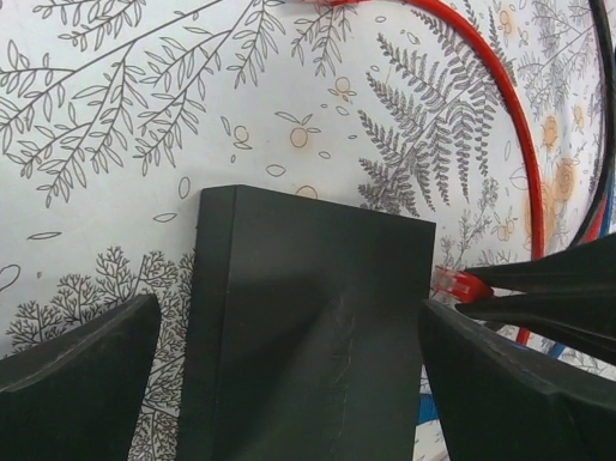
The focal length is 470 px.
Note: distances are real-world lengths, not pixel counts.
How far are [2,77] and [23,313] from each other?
0.215ft

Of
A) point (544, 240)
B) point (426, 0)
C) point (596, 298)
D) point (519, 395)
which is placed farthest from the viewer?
point (544, 240)

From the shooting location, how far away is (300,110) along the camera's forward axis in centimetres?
19.0

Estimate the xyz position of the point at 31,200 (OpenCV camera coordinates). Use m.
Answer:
(-0.079, -0.009, 0.131)

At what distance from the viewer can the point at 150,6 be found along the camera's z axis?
15.1 centimetres

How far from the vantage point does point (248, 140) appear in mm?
175

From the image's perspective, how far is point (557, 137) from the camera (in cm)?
32.7

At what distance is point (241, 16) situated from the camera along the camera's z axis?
0.172 metres

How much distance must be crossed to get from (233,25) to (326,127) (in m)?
0.054

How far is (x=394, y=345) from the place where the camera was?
190 millimetres

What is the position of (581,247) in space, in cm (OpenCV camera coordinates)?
(10.9, 0.7, 18.9)

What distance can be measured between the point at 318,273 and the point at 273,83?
0.247 ft

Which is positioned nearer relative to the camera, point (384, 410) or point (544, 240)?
point (384, 410)

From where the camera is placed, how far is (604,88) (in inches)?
14.59

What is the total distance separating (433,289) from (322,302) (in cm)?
8.3

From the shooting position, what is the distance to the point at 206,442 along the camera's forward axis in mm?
140

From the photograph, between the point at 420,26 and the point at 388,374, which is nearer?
the point at 388,374

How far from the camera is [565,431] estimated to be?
69 mm

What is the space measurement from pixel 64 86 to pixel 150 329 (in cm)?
7.6

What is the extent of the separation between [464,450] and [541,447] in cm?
3.7

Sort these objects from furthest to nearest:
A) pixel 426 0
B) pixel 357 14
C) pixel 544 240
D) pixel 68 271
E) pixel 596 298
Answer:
pixel 544 240 > pixel 426 0 > pixel 357 14 > pixel 596 298 > pixel 68 271

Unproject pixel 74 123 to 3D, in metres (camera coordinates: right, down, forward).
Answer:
(-0.069, -0.032, 0.138)

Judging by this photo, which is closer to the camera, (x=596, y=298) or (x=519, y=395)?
(x=519, y=395)
